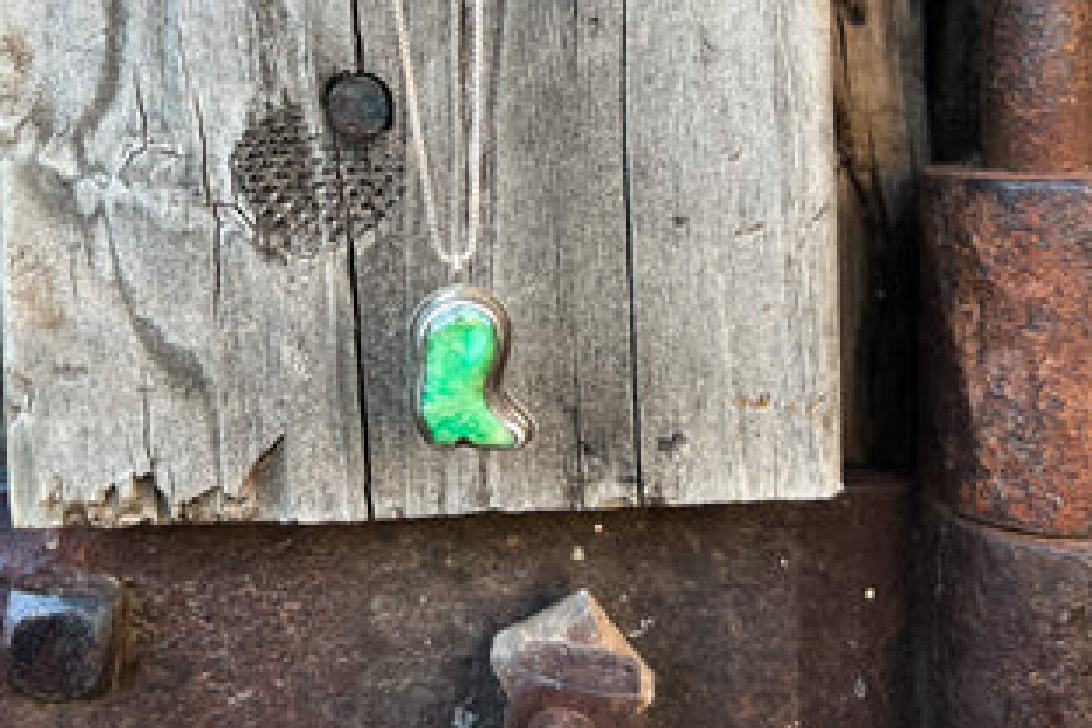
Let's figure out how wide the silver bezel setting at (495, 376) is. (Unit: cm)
Looks like 1.6 centimetres.
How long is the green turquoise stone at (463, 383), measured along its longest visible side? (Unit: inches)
My estimate is 0.9 inches.
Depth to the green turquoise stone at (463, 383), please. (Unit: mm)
Its depth is about 324 millimetres.
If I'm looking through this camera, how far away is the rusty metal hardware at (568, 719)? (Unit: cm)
I'd estimate 33.5 centimetres.
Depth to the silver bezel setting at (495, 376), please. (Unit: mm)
Maybe 326 millimetres.
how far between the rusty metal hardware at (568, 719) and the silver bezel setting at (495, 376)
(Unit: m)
Roughly 0.059 metres in a straight line.
